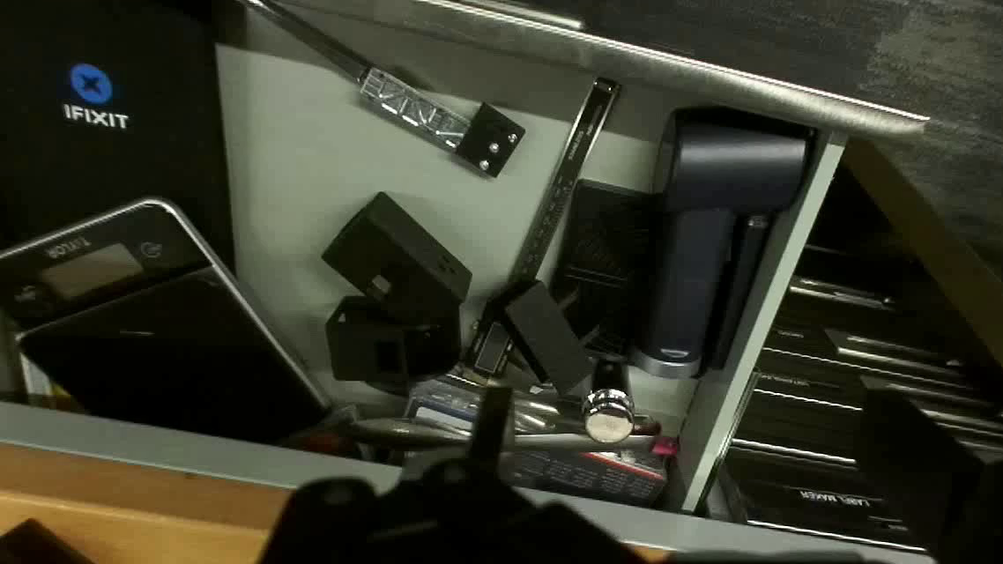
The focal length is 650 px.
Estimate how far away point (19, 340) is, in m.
0.429
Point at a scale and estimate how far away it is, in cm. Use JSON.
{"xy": [146, 336], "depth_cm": 43.1}
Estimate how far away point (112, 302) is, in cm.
41.7
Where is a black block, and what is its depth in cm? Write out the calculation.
Position in the image: (385, 254)
Opposite edges: (349, 222), (450, 313)
Size in the image = √((450 − 349)² + (313 − 222)²) = 136 px
Real size ≈ 8.3 cm
Depth = focal length × real size ÷ size in the image = 650 × 8.3 ÷ 136 = 39.7 cm
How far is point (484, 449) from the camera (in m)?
0.127
